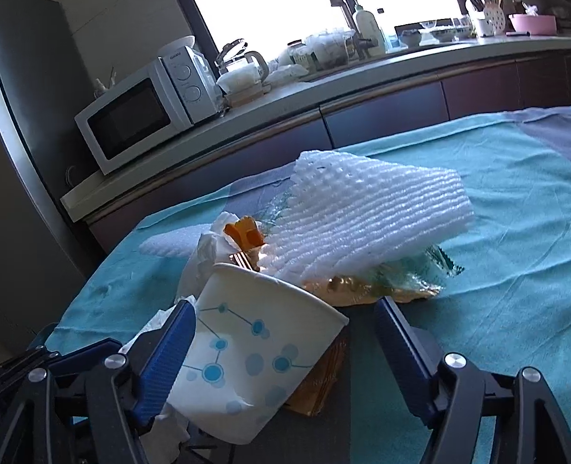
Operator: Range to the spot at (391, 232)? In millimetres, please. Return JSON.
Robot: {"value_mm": 134}
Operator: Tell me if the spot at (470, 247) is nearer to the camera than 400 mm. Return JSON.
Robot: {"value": true}
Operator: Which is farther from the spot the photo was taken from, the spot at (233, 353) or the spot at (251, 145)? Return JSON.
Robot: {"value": "spot at (251, 145)"}
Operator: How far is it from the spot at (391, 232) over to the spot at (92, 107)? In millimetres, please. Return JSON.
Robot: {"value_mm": 978}
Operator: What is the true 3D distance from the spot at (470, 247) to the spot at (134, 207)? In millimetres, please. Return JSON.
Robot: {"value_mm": 752}
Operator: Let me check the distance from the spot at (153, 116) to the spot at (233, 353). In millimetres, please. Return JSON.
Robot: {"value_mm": 852}
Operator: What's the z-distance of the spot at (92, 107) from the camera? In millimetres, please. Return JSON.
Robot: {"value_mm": 723}
